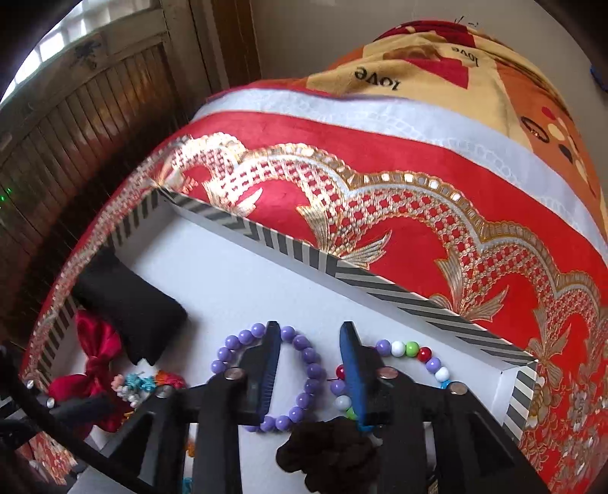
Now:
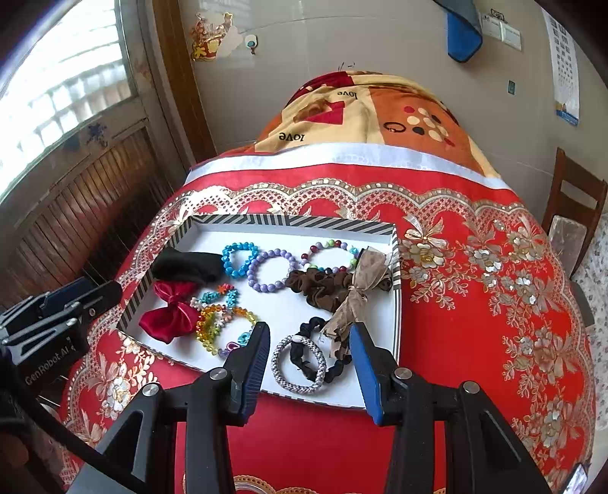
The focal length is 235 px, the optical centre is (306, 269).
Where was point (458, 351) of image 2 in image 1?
out of view
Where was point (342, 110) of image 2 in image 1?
[467, 69]
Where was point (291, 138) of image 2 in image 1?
[375, 81]
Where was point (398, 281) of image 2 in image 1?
out of view
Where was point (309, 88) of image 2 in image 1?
[409, 29]
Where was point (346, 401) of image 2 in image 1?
out of view
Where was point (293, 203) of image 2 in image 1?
[356, 212]
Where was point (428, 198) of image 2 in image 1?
[568, 283]
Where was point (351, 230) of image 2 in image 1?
[458, 336]
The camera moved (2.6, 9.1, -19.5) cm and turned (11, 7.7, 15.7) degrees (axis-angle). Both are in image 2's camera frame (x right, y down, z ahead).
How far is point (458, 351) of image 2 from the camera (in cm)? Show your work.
Same point in image 1: out of view, so can't triangulate
Depth by eye ≈ 20.4 cm
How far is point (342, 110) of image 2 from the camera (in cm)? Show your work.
Same point in image 1: (467, 69)
Lens distortion: too large to triangulate
Depth by eye ≈ 42.0 cm
